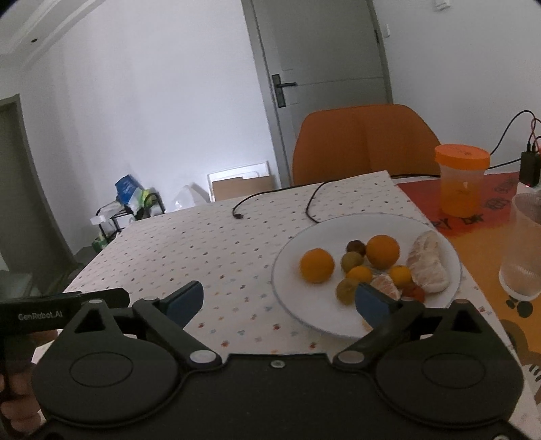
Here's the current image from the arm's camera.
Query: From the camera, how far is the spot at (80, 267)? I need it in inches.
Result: That's 76.7 inches.
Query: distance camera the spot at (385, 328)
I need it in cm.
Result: Estimated at 6.8 centimetres.
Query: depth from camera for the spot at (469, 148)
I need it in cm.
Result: Close to 32.9 centimetres.
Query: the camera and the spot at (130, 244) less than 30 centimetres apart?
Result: No
